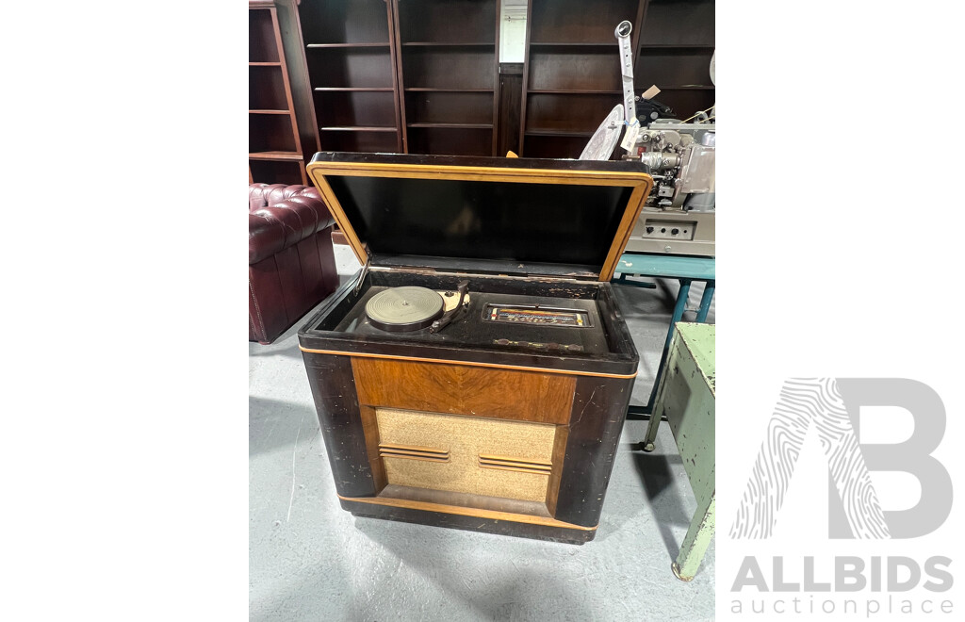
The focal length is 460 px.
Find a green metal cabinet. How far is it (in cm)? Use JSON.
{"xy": [690, 430], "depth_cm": 125.9}
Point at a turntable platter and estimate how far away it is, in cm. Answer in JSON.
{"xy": [404, 308], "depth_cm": 122.8}
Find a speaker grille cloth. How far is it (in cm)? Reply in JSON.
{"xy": [468, 452], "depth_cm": 125.3}
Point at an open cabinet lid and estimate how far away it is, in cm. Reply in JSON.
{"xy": [484, 212], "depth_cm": 127.2}
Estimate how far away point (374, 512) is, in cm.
136.3
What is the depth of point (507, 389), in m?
1.082
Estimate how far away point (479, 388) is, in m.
1.095
